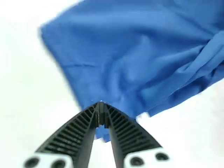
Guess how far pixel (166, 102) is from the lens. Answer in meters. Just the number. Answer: 0.186
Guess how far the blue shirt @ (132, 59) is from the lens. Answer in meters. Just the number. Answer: 0.188
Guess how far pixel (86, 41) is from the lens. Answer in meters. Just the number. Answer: 0.193
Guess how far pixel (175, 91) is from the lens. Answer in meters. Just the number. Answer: 0.182
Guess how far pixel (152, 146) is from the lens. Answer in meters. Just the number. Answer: 0.082
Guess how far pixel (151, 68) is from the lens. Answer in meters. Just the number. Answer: 0.185
